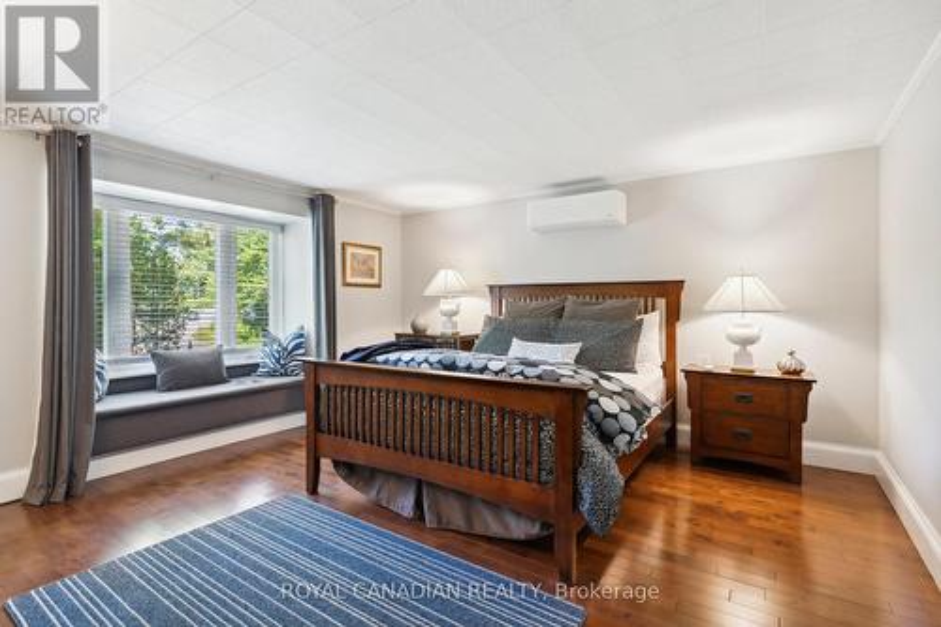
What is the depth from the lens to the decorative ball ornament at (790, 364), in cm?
297.1
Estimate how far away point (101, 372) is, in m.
3.160
